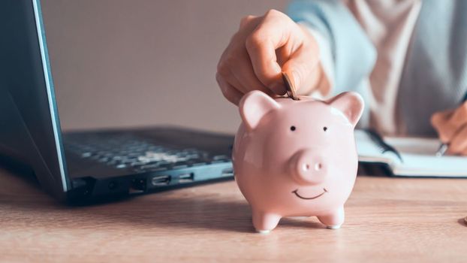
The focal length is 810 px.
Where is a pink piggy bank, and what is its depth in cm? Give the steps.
Pixel: (296, 157)
Edge pixels: (267, 232), (318, 100)
Size in the image = √((318 - 267)² + (232 - 100)²) = 142 px
Physical size ≈ 8.7 cm
Distance = focal length × physical size / size in the image = 810 × 8.7 / 142 = 49.6 cm
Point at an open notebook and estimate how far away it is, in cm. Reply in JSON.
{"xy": [441, 166], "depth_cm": 68.0}
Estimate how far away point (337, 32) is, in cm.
96.1
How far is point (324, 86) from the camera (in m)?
0.856
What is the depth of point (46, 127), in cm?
51.9
